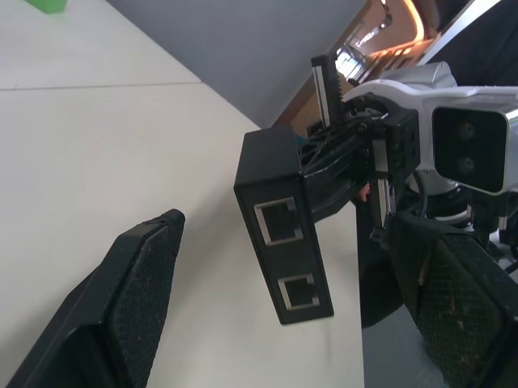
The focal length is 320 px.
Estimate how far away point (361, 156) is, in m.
0.17
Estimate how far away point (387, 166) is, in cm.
16.0
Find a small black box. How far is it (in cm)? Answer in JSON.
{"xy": [269, 187], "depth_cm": 9.7}
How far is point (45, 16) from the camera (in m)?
0.43
